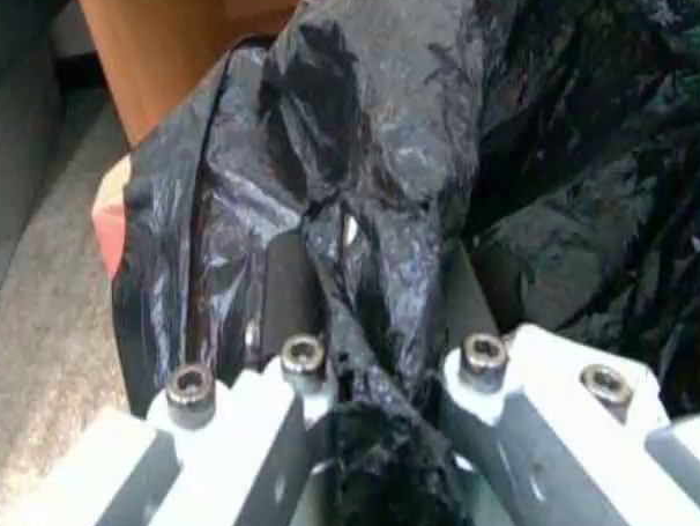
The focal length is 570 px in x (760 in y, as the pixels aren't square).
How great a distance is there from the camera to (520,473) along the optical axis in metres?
0.09

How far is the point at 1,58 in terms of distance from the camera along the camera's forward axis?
1.739 feet

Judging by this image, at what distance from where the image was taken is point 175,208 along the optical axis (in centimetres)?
13.4

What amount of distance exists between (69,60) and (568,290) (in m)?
0.92

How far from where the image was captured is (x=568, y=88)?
7.60 inches

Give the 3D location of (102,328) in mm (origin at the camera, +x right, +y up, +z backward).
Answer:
(-262, -52, -577)

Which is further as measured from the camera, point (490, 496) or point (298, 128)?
point (298, 128)

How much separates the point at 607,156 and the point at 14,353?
1.941 ft

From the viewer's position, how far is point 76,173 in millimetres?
769

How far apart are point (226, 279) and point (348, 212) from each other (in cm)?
3.3

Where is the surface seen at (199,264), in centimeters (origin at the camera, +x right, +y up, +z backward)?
(-3.5, 0.0, -12.9)

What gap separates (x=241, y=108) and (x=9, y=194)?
0.67 metres

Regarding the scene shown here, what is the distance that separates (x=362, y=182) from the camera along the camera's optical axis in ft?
0.37

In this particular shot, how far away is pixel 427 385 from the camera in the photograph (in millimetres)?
99

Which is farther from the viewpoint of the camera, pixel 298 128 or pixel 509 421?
pixel 298 128

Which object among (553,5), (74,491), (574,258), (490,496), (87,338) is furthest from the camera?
(87,338)

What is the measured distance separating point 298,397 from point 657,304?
17.3 cm

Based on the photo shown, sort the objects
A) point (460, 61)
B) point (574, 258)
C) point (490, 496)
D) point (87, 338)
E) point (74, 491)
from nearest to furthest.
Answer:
point (74, 491), point (490, 496), point (460, 61), point (574, 258), point (87, 338)

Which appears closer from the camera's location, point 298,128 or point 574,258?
point 298,128

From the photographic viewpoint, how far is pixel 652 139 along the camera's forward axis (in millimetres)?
200

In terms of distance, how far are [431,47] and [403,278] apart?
0.04 metres

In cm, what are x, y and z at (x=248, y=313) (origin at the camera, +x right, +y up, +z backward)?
(-2.2, -0.8, -12.2)

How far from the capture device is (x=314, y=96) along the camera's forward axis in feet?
0.42
